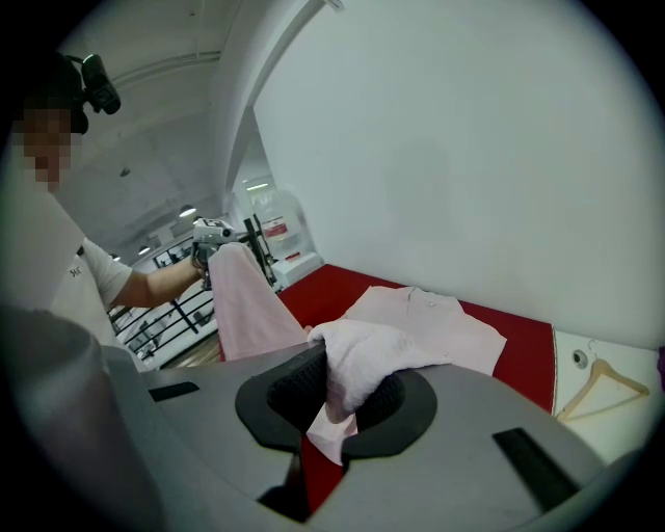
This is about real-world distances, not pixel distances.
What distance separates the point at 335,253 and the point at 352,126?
0.658 metres

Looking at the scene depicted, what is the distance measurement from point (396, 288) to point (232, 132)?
214.3 centimetres

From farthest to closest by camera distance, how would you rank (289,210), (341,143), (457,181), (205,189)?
(205,189)
(289,210)
(341,143)
(457,181)

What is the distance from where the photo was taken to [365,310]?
572 mm

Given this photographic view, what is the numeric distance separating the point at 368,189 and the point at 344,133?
24.9 centimetres

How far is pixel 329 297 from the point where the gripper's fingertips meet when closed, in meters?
0.635

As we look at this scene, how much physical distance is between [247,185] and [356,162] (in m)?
4.394

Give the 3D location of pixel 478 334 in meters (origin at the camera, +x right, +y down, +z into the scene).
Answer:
(0.403, 0.201, 0.343)

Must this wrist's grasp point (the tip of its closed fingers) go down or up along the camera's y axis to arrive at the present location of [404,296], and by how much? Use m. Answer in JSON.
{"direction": "down", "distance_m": 0.073}

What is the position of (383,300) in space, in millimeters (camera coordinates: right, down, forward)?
(175, 141, 591)

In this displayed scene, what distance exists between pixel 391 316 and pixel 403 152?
54.5 cm

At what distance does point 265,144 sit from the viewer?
37.81 inches

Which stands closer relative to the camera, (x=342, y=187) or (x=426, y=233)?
(x=426, y=233)

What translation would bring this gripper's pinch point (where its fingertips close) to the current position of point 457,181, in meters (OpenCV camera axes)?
(0.336, -0.285, 0.239)

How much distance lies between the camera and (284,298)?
0.824 metres

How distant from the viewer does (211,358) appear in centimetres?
140.2

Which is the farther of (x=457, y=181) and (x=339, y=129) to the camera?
(x=339, y=129)

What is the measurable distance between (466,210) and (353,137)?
466mm

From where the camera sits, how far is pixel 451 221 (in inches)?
16.24

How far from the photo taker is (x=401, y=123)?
362mm

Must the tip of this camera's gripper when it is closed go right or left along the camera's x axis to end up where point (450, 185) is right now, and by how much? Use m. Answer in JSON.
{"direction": "right", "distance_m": 0.324}

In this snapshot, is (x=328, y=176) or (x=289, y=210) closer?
(x=328, y=176)

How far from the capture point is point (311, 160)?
0.719 m

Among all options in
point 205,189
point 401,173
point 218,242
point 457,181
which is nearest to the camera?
point 218,242

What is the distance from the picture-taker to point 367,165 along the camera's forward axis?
1.727ft

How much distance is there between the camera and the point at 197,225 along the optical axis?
0.264 metres

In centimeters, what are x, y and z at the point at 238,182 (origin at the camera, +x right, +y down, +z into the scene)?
(-264.1, -216.4, 344.5)
